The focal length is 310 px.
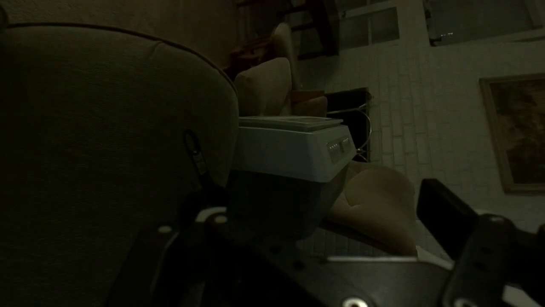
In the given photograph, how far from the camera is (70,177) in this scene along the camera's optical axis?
0.348 meters

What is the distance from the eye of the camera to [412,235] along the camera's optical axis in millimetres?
1187

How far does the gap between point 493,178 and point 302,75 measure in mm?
1516

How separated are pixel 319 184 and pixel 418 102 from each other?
5.777 ft

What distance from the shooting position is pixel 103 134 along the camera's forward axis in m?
0.378

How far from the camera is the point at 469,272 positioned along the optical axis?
0.081 meters

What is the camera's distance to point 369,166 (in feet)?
5.447

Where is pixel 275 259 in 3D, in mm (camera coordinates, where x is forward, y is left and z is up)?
(87, 0, -29)

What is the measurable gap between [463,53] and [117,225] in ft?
8.165

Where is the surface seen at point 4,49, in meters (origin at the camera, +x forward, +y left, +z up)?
(0.427, 0.369, 0.143)

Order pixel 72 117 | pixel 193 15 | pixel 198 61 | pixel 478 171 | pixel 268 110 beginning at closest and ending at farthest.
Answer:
pixel 72 117
pixel 198 61
pixel 268 110
pixel 193 15
pixel 478 171

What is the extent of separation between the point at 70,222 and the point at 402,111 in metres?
2.117

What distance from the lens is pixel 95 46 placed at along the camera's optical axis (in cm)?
44.1

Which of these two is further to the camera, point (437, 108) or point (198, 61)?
point (437, 108)

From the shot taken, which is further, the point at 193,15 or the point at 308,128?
the point at 193,15

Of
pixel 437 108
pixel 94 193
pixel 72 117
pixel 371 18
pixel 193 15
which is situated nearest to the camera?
pixel 94 193

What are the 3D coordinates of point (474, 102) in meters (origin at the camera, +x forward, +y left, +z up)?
(1.988, -1.271, 0.332)

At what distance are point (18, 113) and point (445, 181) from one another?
196.0cm

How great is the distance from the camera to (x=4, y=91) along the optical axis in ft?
1.287

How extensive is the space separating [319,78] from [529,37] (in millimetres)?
1515

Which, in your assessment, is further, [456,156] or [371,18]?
[371,18]

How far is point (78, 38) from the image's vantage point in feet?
1.478

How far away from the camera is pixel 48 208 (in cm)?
33.1
